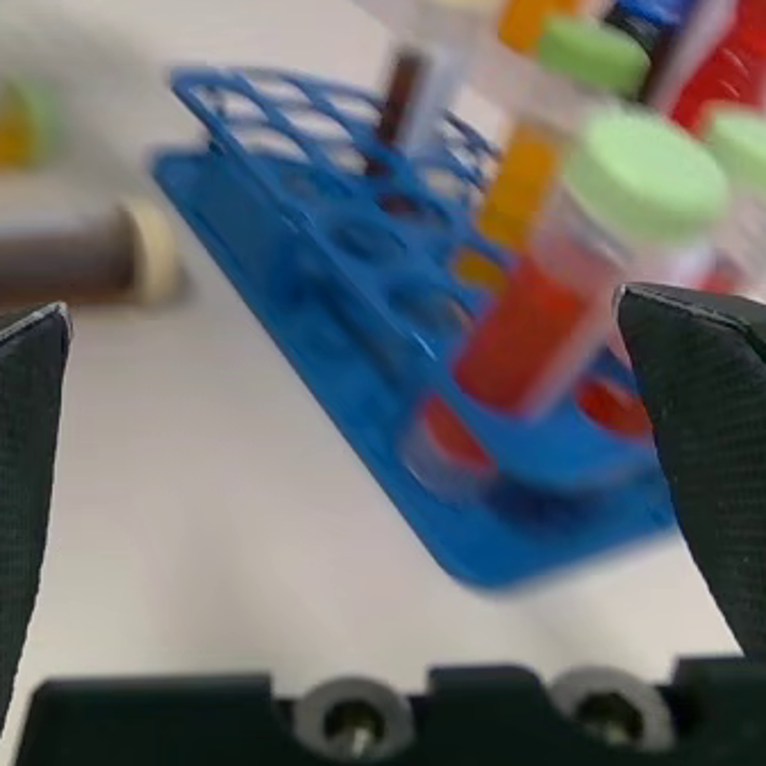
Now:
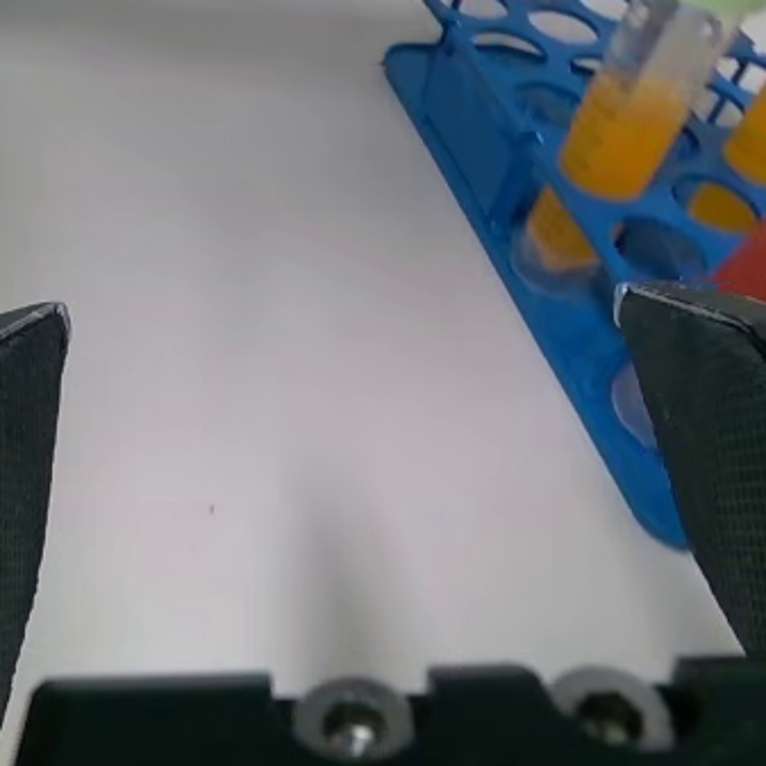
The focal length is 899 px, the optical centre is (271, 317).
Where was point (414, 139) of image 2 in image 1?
[188, 234]
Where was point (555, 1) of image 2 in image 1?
[303, 99]
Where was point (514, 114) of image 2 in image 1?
[283, 198]
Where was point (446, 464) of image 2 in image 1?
[253, 539]
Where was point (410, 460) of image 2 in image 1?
[216, 538]
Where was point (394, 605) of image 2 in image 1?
hidden
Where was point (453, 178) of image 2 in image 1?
[230, 266]
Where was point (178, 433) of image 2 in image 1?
out of view
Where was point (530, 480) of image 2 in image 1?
[338, 545]
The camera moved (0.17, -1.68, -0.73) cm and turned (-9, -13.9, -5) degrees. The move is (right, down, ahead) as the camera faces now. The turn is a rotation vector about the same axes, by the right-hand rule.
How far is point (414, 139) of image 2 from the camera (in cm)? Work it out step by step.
In image 1: (188, 234)
Lens distortion: small
Without the rotation = (188, 234) rotated by (9, 13.9, 5) degrees = (423, 89)
Parallax in y = 89 - 139 = -50 px
Pixels from centre = 89 - 317 = -228 px
Depth = (focal length · move down - pixels from centre · move ahead) / parallax = (899 · (-1.68) - (-228) · (-0.73)) / (-50) = (-1510.32 - 166.44) / (-50) = -1676.76 / (-50) = 33.5 cm
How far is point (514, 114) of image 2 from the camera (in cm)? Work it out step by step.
In image 1: (283, 198)
Lens distortion: small
Without the rotation = (283, 198) rotated by (9, 13.9, 5) degrees = (529, 54)
Parallax in y = 54 - 114 = -60 px
Pixels from centre = 54 - 317 = -263 px
Depth = (focal length · move down - pixels from centre · move ahead) / parallax = (899 · (-1.68) - (-263) · (-0.73)) / (-60) = (-1510.32 - 191.99) / (-60) = -1702.31 / (-60) = 28.4 cm
